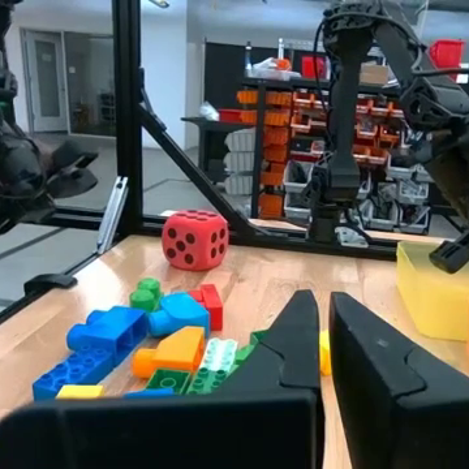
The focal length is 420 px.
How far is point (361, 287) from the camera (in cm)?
64.3
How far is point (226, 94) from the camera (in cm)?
415.5
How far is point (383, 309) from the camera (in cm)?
57.7
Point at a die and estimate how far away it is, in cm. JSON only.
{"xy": [196, 229], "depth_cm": 62.8}
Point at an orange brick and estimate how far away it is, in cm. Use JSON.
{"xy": [177, 352], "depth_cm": 39.2}
